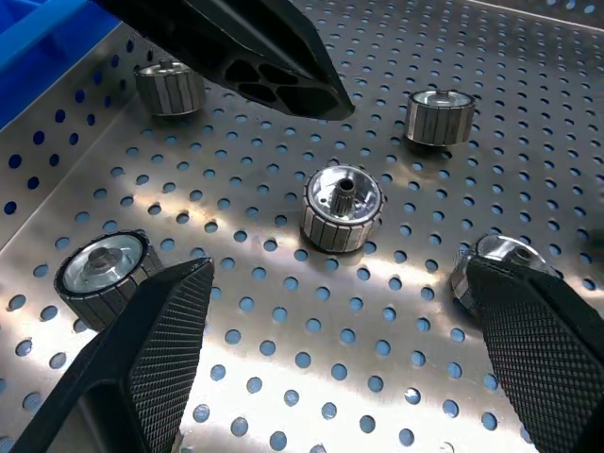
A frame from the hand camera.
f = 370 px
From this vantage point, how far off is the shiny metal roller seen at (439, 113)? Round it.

About 20 centimetres.

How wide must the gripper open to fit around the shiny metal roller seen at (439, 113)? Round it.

About 4 centimetres.

